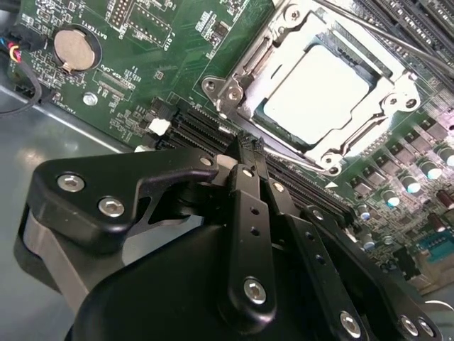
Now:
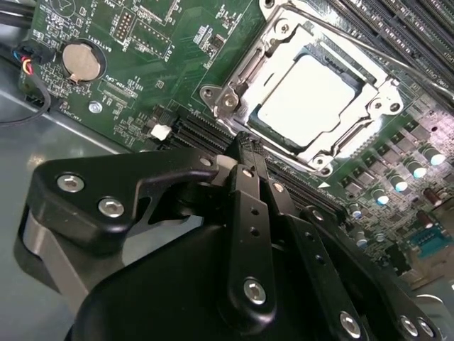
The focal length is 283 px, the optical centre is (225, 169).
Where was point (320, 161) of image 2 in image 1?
[328, 160]
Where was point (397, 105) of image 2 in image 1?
[414, 101]
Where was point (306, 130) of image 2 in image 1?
[315, 127]
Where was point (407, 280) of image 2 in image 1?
[416, 286]
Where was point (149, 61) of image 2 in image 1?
[147, 50]
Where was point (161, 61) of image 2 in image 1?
[160, 50]
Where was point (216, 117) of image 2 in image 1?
[219, 111]
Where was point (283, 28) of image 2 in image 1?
[293, 14]
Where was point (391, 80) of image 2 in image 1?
[409, 74]
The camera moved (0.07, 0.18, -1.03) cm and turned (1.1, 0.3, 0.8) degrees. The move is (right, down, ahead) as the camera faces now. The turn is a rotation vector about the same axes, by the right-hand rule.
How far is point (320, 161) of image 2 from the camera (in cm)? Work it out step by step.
Match in image 1: (328, 160)
Lens distortion: small
Corrected for the turn = (328, 160) rotated by (-1.1, -0.3, -0.8) degrees = (326, 164)
Shift in x = 326 − 320 = 6 px, too small to triangulate
Depth by eye ≈ 18.0 cm
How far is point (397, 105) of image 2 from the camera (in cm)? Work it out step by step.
Match in image 1: (414, 101)
Lens distortion: small
Corrected for the turn = (414, 101) rotated by (-1.1, -0.3, -0.8) degrees = (410, 104)
Shift in x = 410 − 397 = 13 px
Pixels from centre = 410 − 225 = 185 px
Depth = (focal length × move right − pixels from centre × move ahead) / shift = (283 × 0.07 − 185 × (-1.03)) / 13 = (19.81 − (-190.55)) / 13 = 210.36 / 13 = 16.2 cm
